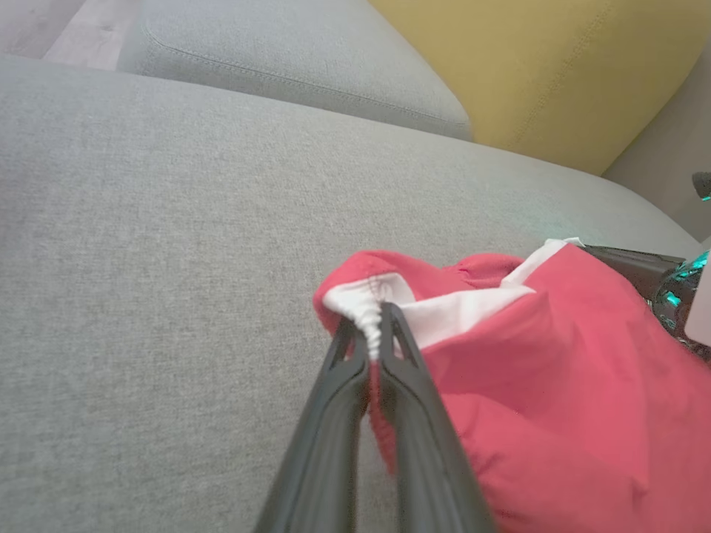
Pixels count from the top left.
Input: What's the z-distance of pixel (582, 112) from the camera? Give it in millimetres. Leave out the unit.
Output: 591
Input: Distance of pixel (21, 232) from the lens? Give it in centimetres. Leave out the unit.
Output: 16
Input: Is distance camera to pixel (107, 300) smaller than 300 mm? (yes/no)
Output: yes
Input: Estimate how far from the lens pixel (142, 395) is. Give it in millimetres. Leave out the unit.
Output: 133
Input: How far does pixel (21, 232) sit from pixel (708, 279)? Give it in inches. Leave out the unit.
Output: 13
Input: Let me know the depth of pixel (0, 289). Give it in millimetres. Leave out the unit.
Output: 140
